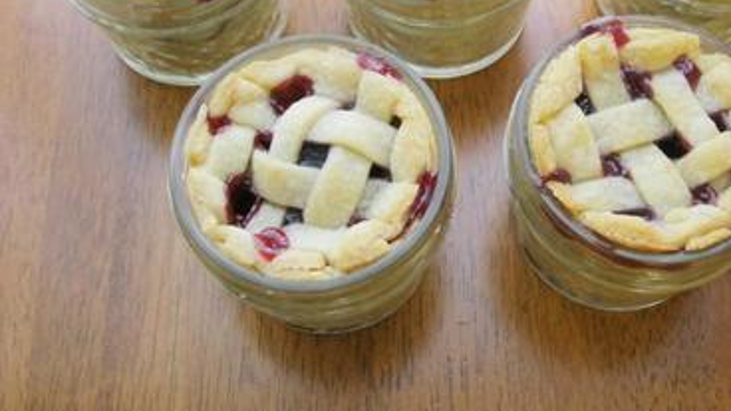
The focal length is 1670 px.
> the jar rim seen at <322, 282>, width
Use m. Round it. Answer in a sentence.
A grasp on the jar rim seen at <322, 282> requires a jaw opening of about 0.08 meters.
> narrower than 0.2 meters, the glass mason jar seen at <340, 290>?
Yes
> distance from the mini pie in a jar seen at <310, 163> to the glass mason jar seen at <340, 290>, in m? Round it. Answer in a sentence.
The vector from the mini pie in a jar seen at <310, 163> to the glass mason jar seen at <340, 290> has a length of 0.04 meters.
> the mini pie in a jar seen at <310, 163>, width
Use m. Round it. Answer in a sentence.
The estimated width of the mini pie in a jar seen at <310, 163> is 0.07 meters.
